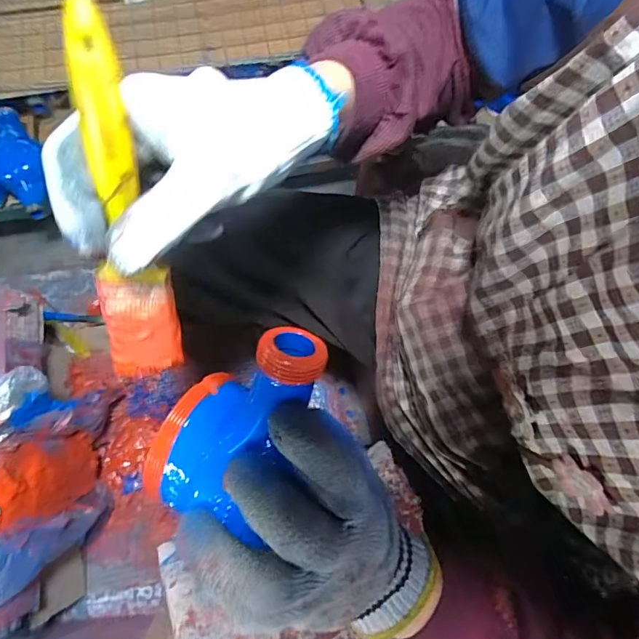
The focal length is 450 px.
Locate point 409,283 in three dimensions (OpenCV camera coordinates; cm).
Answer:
(8.5, -3.5, 43.5)

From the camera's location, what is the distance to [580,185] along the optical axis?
0.245 metres

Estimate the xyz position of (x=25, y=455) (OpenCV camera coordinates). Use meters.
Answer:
(-0.339, 0.156, 0.516)

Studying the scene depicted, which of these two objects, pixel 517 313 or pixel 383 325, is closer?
pixel 517 313

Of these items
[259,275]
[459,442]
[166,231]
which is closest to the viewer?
[166,231]

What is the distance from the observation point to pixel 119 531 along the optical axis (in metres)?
0.707

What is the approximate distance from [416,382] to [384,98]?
0.809 feet

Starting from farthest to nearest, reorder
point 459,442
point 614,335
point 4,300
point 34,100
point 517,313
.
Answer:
point 34,100
point 4,300
point 459,442
point 517,313
point 614,335

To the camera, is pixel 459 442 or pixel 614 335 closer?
pixel 614 335

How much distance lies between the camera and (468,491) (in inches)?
16.09

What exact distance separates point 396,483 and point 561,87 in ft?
1.108

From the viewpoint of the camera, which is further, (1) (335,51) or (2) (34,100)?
(2) (34,100)

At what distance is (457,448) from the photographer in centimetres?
39.7

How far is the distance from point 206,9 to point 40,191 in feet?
1.407

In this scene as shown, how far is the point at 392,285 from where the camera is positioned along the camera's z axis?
476 millimetres

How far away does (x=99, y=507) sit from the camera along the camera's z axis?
62.4 centimetres

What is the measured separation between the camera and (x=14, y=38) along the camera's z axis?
73.0cm

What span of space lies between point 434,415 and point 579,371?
16.1 cm

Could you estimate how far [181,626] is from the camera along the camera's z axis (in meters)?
0.393

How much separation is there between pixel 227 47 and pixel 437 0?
55.3 cm

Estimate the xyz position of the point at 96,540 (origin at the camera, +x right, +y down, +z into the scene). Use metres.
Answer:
(-0.346, 0.341, 0.700)

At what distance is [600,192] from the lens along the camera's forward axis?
0.784 ft
